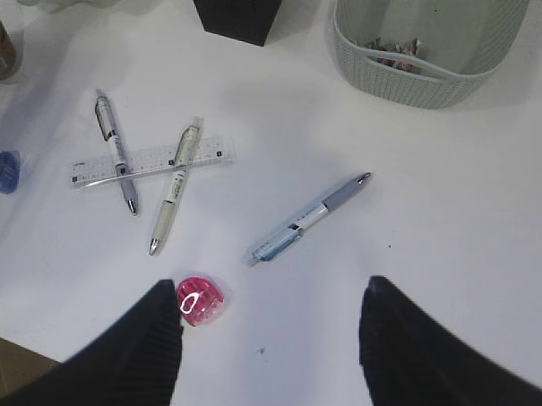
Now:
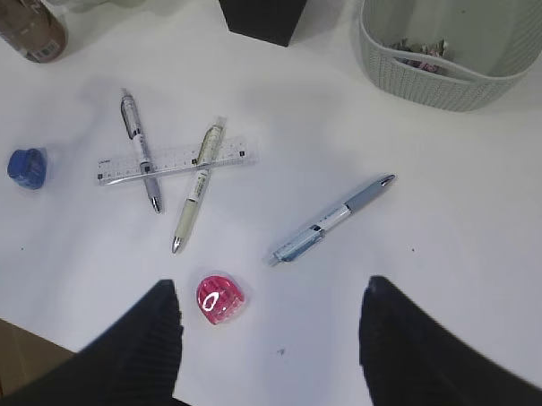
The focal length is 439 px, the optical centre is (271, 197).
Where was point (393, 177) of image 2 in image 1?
[370, 174]
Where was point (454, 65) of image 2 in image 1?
[427, 64]
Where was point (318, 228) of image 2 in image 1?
[296, 227]
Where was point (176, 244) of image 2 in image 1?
[154, 246]
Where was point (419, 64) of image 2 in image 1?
[393, 63]
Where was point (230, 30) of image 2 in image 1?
[206, 30]
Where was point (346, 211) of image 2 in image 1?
[324, 210]
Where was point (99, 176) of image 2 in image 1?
[74, 178]
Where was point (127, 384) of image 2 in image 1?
on the gripper
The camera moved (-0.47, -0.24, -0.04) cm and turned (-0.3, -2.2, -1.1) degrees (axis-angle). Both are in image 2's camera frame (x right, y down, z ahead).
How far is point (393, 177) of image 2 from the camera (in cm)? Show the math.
Same point in image 1: (370, 174)
Lens distortion: small
Without the rotation = (370, 174) rotated by (0.3, 2.2, 1.1) degrees = (388, 174)
Disparity in x = 388 - 393 = -5 px, too small to triangulate
Depth ≈ 42.2 cm
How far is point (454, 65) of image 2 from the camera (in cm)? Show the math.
Same point in image 1: (427, 64)
Lens distortion: small
Without the rotation = (427, 64) rotated by (0.3, 2.2, 1.1) degrees = (449, 63)
Disparity in x = 449 - 454 = -5 px, too small to triangulate
Depth ≈ 35.0 cm
